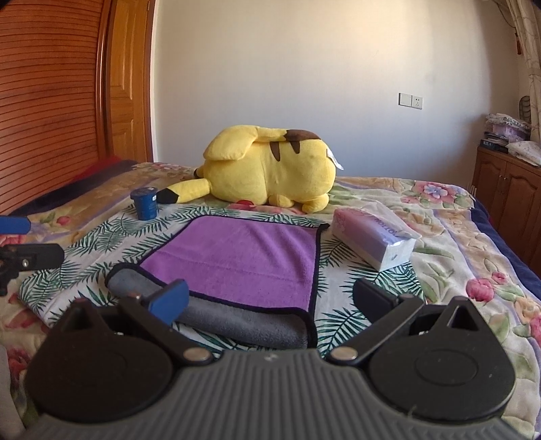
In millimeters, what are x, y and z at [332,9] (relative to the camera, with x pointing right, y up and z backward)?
(404, 1410, -1186)

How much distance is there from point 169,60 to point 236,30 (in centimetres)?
58.1

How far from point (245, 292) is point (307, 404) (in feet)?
1.008

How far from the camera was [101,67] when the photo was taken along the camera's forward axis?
27.02 inches

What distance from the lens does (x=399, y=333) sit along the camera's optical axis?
0.215ft

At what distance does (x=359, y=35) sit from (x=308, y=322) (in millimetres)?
1730

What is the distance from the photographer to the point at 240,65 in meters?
1.481

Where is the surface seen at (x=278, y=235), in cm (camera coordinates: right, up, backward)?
(1.3, -2.6, -49.2)

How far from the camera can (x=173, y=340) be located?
0.200ft

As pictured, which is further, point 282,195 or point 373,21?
point 373,21

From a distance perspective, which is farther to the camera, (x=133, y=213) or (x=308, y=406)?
(x=133, y=213)

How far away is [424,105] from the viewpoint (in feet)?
4.260

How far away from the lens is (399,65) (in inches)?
48.94

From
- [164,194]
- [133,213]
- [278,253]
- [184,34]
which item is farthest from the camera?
[184,34]

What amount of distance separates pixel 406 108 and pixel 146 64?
1.927 metres

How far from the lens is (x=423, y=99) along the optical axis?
4.218 ft

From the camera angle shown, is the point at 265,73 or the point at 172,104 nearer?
the point at 265,73

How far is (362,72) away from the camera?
52.49 inches

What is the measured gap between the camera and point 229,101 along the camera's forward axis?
1608 millimetres

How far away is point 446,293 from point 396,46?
1.612 metres

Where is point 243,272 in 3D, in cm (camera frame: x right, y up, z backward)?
(-4.3, -7.8, -37.9)

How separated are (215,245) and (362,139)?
1.403 metres

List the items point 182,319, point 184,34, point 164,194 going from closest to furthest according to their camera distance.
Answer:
point 182,319, point 164,194, point 184,34
